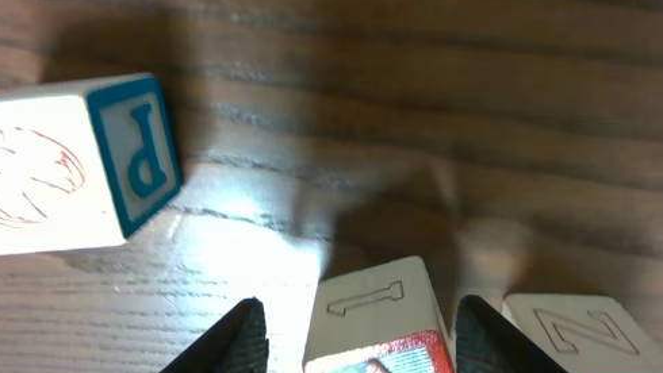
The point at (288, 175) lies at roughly 0.110 metres from the camera.
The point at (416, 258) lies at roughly 0.114 metres from the camera.
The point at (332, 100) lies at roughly 0.103 metres from the camera.
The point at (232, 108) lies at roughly 0.105 metres from the camera.
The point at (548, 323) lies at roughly 0.105 metres from the camera.
